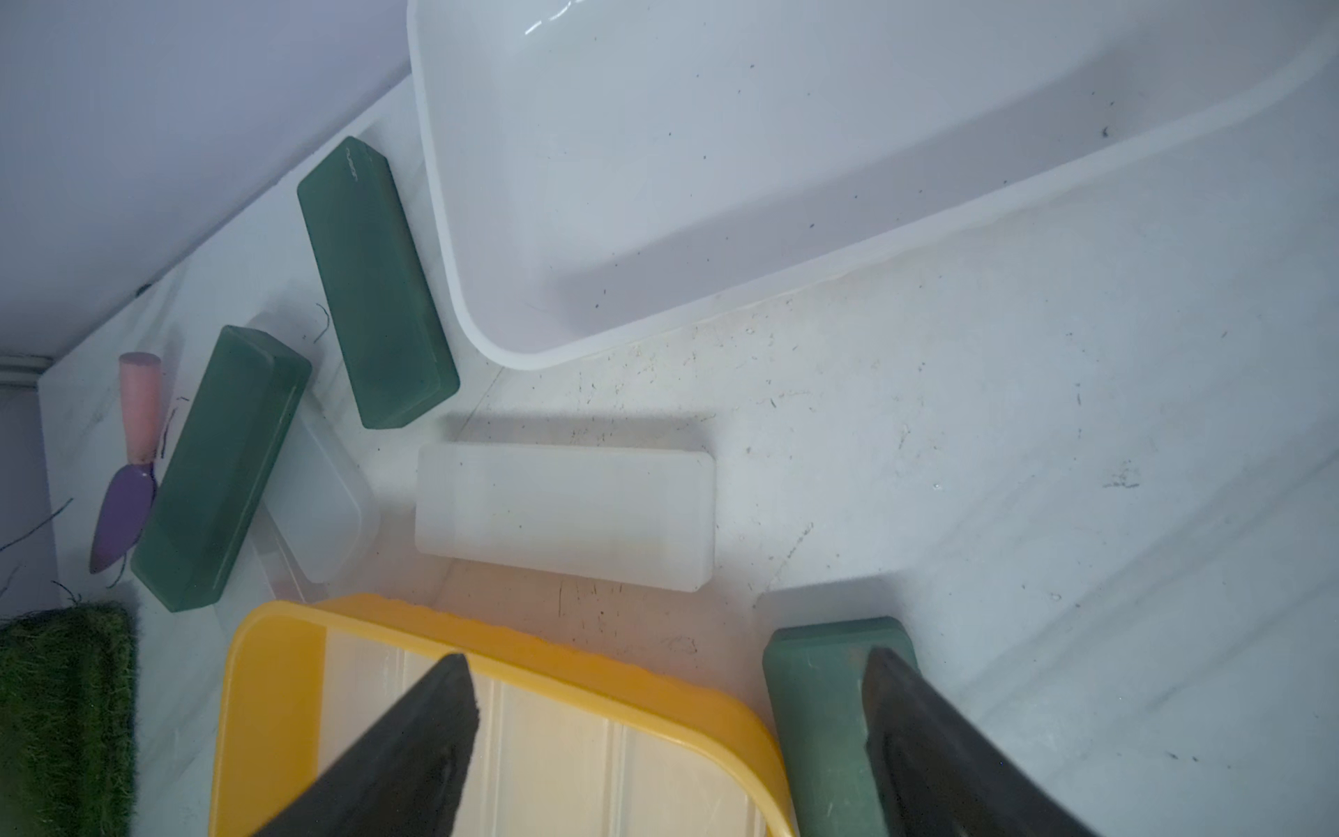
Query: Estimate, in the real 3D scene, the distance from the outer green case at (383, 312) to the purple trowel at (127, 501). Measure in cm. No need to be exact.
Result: 38 centimeters.
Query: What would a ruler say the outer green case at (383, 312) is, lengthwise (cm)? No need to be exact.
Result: 20 centimeters.
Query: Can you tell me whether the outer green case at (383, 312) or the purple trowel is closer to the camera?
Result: The outer green case.
